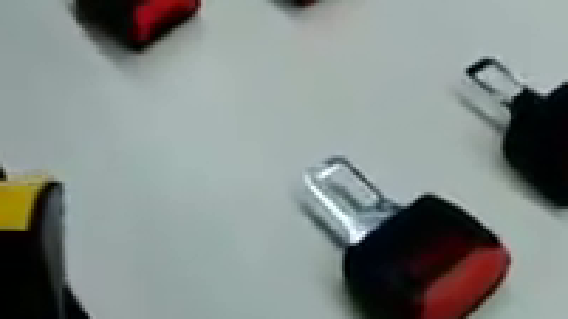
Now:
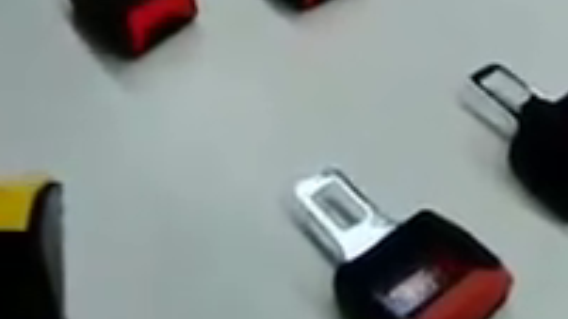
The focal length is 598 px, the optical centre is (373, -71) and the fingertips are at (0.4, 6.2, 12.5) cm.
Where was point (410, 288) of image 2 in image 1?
[415, 268]
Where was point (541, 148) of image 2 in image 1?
[533, 138]
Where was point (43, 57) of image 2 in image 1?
[49, 50]
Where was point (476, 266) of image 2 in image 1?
[477, 247]
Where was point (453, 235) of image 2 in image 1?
[455, 217]
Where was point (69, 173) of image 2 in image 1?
[71, 171]
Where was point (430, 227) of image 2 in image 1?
[433, 210]
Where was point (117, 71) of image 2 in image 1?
[122, 63]
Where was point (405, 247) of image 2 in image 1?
[409, 229]
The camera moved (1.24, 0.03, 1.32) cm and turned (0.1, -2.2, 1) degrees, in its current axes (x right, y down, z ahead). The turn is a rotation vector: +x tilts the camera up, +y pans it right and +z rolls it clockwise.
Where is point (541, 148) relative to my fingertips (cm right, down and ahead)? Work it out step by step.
In image 1: (533, 138)
Lens distortion: large, but it mostly cancels out here
With the camera's turn undone = (533, 138) rotated by (-0.1, 2.2, -1) degrees = (562, 138)
Parallax in x = 562 - 541 = 21 px
Pixels from centre = 562 - 373 = 189 px
Depth = (focal length · move right - pixels from centre · move ahead) / parallax = (598 · 1.24 - 189 · 1.32) / 21 = (741.52 - 249.48) / 21 = 492.04 / 21 = 23.4 cm
Right of the camera ≈ 7.1 cm
Down from the camera ≈ 9.3 cm
From the fingertips = (right, down, depth) - fingertips = (7.1, 9.3, 23.4) - (0.4, 6.2, 12.5) = (6.7, 3.1, 10.9) cm
Between the fingers? no
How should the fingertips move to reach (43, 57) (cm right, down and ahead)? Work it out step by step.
In image 1: (49, 50)
Lens distortion: too large to triangulate
Depth by eye ≈ 28.8 cm
Right of the camera ≈ -18.2 cm
Down from the camera ≈ 7.1 cm
From the fingertips = (right, down, depth) - fingertips = (-18.2, 7.1, 28.8) - (0.4, 6.2, 12.5) = (-18.6, 0.9, 16.3) cm
Between the fingers? no
